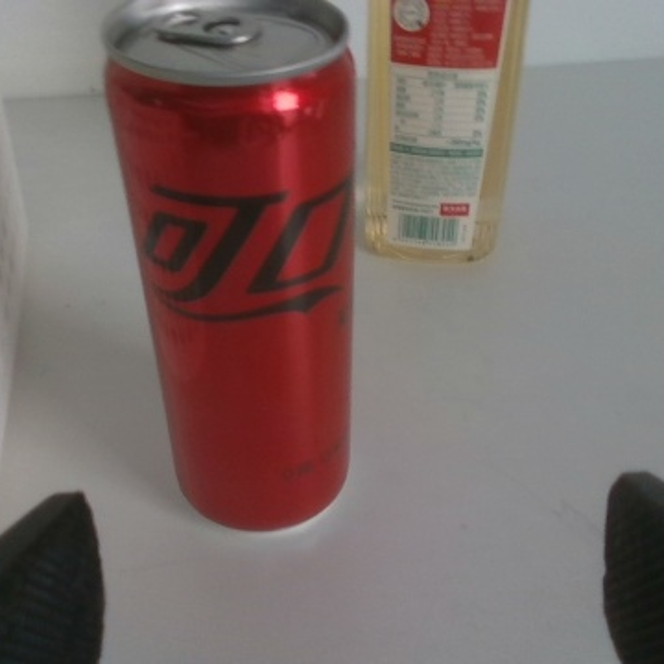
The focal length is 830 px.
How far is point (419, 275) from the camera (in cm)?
37.0
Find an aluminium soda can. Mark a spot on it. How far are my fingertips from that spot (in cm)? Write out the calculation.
Where the fingertips would meet: at (355, 550), depth ≈ 11.9 cm
Aluminium soda can: at (251, 277), depth ≈ 18.9 cm
Forward = object depth - fingertip depth = 18.9 - 11.9 = 7.0 cm
Right of the fingertips ≈ -2.1 cm
Down from the fingertips ≈ -4.4 cm
Distance = sqrt(forward^2 + right^2 + down^2) = sqrt(7.0^2 + (-2.1)^2 + (-4.4)^2) = 8.5 cm
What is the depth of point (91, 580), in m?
0.117
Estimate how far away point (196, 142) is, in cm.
16.9
